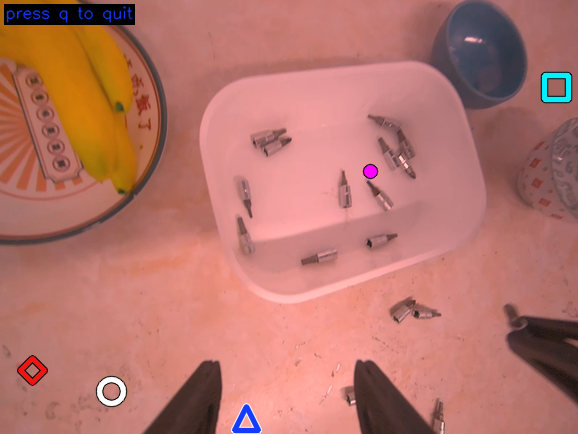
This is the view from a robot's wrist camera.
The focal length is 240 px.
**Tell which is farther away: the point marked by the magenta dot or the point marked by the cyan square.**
point marked by the cyan square

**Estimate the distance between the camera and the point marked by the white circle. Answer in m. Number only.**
0.188

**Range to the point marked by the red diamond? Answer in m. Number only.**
0.176

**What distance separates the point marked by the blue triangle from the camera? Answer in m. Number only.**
0.211

